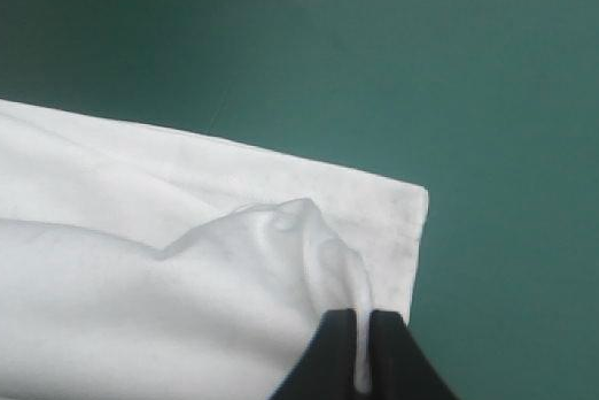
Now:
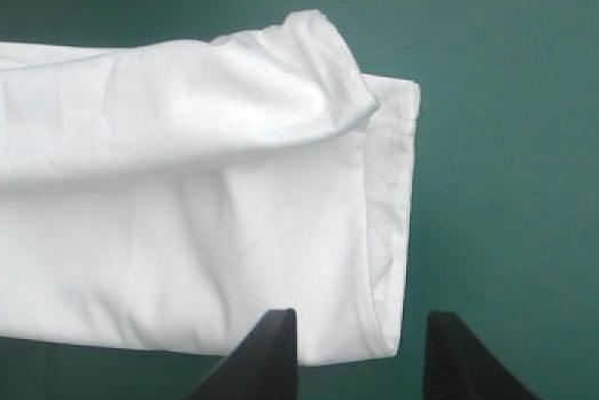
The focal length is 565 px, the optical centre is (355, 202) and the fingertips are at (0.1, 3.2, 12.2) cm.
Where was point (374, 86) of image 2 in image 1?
[383, 189]
